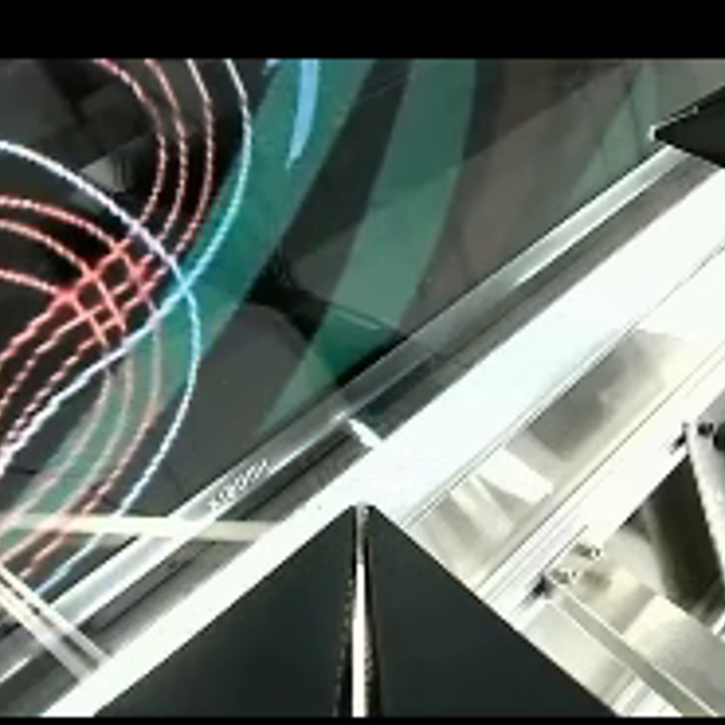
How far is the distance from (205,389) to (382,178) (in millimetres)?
113

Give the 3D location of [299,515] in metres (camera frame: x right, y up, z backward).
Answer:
(-0.024, -0.059, -0.359)

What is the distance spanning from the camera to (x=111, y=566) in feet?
1.06

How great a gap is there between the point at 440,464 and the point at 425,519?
24 millimetres

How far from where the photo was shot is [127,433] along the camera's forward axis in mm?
325

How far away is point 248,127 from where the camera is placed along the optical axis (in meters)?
0.34

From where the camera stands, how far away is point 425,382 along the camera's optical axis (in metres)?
0.40

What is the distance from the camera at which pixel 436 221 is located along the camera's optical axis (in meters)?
0.40

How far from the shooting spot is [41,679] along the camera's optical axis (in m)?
0.31

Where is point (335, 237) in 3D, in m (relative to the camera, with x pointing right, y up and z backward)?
(-0.011, 0.049, -0.371)

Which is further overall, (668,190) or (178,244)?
(668,190)

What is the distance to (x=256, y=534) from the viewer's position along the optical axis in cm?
35.7

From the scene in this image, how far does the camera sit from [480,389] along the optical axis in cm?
41.5

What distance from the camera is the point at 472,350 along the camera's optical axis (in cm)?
41.9

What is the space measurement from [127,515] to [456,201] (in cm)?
19.1

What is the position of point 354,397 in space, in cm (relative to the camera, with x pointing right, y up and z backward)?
(-0.3, -1.4, -38.1)

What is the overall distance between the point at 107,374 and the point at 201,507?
61mm

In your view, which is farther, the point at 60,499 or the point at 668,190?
the point at 668,190

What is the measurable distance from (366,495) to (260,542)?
46 millimetres

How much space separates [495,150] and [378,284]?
86mm
